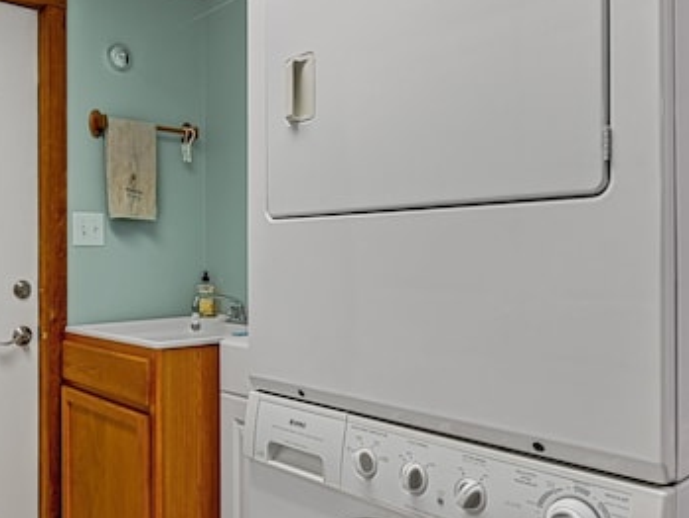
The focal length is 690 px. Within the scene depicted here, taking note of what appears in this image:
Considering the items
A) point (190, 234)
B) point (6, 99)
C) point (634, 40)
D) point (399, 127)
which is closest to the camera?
point (634, 40)

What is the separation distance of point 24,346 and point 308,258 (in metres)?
1.60

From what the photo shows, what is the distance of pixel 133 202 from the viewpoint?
257 centimetres

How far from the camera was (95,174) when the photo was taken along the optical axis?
2.51 metres

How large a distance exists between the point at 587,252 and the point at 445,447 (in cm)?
34

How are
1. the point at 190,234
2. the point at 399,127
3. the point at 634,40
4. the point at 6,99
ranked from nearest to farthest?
the point at 634,40 → the point at 399,127 → the point at 6,99 → the point at 190,234

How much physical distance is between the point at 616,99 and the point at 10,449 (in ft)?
7.40

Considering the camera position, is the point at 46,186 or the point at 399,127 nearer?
the point at 399,127

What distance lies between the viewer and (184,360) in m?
1.98

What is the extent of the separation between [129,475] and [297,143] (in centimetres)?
129

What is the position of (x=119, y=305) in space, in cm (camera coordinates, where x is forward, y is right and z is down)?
(259, -87, 18)

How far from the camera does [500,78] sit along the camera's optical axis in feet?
3.20

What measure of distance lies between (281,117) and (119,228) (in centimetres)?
152

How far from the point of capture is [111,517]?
2.11 metres

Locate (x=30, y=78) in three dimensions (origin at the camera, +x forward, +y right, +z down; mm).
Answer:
(2388, -1131, -652)

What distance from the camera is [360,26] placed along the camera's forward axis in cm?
115

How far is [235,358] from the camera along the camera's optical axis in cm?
199

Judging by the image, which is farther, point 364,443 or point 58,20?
point 58,20

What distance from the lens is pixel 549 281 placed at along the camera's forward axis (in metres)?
0.92

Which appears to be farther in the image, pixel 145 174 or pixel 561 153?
pixel 145 174

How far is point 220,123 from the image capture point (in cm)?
283

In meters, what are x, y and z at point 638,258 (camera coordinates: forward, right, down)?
(0.85, 0.33, 0.00)

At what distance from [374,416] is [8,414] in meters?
1.73
